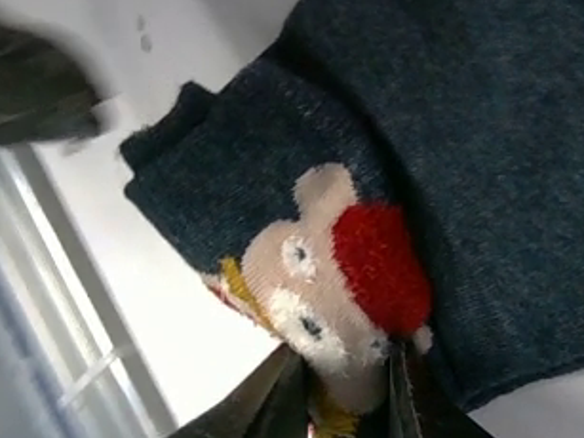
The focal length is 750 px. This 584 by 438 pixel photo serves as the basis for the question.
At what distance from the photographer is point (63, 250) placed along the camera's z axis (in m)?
0.269

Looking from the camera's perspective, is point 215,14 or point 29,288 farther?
point 29,288

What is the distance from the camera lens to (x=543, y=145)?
0.114 metres

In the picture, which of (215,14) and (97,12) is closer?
(215,14)

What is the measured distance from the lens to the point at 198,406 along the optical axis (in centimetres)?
23.4

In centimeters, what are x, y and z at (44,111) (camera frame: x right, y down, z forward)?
(-3.1, -1.3, 9.8)

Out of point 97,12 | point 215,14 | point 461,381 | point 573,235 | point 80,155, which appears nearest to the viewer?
point 573,235

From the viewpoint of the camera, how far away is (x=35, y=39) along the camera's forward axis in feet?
0.313

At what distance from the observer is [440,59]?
12.4 centimetres

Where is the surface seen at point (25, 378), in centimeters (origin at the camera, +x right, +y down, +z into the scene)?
(-10.9, 6.6, 31.7)

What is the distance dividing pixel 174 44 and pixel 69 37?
52 mm

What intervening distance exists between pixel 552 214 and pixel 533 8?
3.2 centimetres

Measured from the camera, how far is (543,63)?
0.365ft

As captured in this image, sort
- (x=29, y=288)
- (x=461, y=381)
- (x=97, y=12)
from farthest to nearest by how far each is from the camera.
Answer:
(x=29, y=288)
(x=97, y=12)
(x=461, y=381)

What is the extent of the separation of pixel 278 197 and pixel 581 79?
2.07 inches

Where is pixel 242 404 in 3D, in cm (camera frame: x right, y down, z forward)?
(-0.7, 2.7, 10.7)

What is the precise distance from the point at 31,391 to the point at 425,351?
230mm

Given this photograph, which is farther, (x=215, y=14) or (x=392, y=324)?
(x=215, y=14)

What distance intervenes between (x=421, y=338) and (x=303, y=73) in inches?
2.09

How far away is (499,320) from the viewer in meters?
0.126

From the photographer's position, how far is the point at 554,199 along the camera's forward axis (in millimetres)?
114

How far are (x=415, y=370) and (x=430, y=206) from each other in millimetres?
28

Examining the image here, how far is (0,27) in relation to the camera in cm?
9.4
